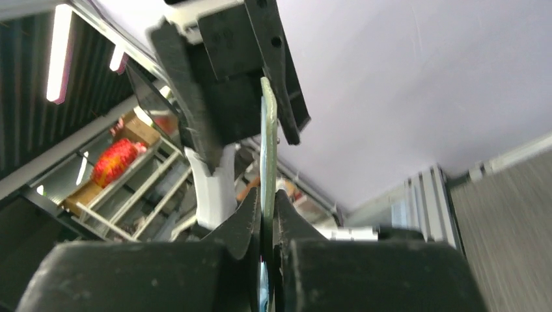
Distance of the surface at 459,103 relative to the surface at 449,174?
18.3 centimeters

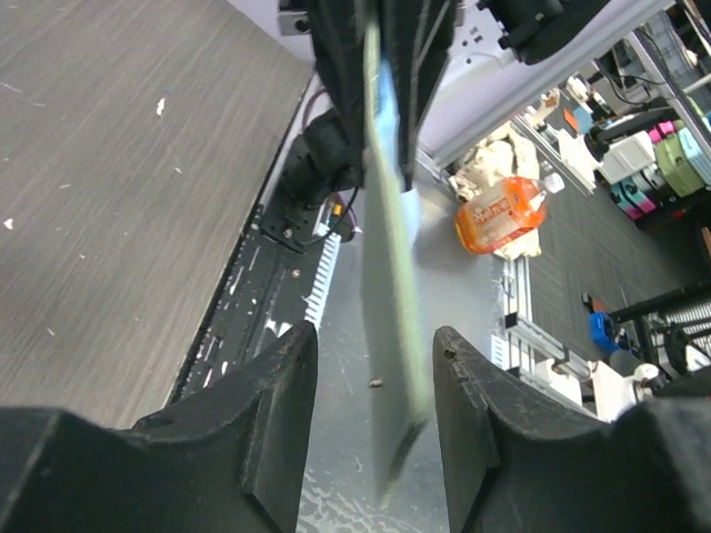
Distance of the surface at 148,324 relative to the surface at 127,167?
18.2 centimeters

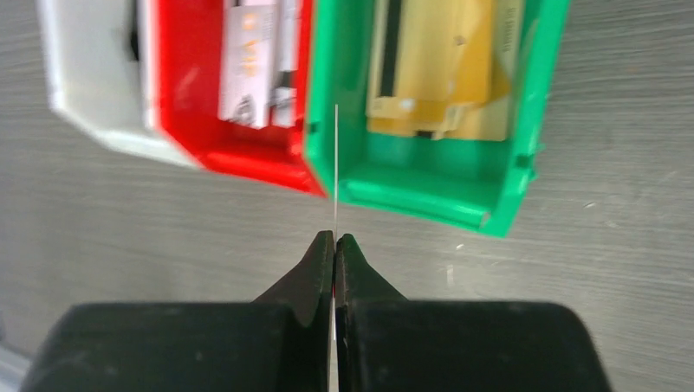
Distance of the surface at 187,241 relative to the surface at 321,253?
31.5 centimeters

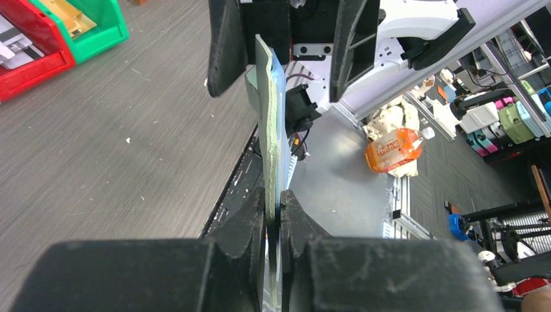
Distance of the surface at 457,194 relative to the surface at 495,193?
143.3 centimeters

